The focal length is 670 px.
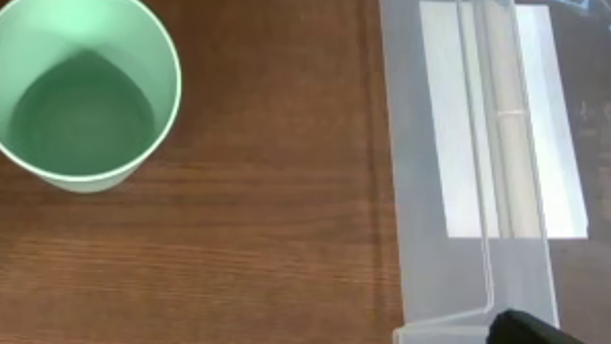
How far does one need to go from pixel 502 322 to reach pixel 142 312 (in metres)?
0.23

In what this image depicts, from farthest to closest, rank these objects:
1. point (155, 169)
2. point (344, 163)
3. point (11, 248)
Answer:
point (344, 163) > point (155, 169) > point (11, 248)

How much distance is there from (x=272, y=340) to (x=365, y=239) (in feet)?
0.21

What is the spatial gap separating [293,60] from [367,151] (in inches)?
2.32

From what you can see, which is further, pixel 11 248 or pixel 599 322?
pixel 599 322

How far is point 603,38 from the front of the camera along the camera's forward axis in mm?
392

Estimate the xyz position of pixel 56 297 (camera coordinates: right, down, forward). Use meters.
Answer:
(-0.112, 0.057, 0.292)

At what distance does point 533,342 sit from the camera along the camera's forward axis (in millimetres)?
94

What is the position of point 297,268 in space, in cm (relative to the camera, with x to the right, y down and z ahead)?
(-0.6, 4.5, 32.4)

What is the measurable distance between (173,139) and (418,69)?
0.12 metres

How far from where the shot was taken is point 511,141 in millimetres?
217

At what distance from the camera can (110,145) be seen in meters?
0.31

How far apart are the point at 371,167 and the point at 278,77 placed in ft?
0.21

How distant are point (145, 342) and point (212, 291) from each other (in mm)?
38

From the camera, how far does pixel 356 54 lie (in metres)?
0.36

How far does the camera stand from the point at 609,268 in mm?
363

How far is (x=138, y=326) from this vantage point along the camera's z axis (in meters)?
0.30

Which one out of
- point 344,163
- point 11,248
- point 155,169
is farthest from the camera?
point 344,163

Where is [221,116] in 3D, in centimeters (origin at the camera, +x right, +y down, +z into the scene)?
(-4.2, -2.8, 33.0)

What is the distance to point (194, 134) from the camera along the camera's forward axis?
32.5 centimetres

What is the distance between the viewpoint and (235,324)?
311 millimetres

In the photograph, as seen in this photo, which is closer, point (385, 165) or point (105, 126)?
point (105, 126)
